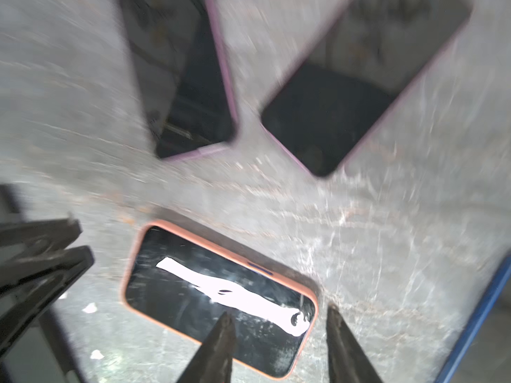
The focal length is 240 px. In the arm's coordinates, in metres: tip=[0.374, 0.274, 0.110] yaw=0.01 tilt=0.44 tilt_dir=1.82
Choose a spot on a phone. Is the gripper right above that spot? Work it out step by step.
Phone: at (397, 24)
Going straight down, the gripper lands at: (289, 252)
Gap right in the image: about 0.074 m
Gap up in the image: about 0.152 m
Image right, in the arm's axes = (cos(yaw), sin(yaw)) = (cos(0.01), sin(0.01)) = (1.000, 0.010)
Image up, in the arm's axes = (-sin(yaw), cos(yaw)) = (-0.010, 1.000)
Move = gap right * image right + gap up * image up = 0.074 * (1.000, 0.010) + 0.152 * (-0.010, 1.000) = (0.072, 0.153) m
New position = tip + move = (0.374, 0.274) + (0.072, 0.153) = (0.446, 0.427) m
Distance to move = sqrt(0.072^2 + 0.153^2) = 0.169 m
Lined up (within 0.02 m)? 0.169 >= 0.02, so no
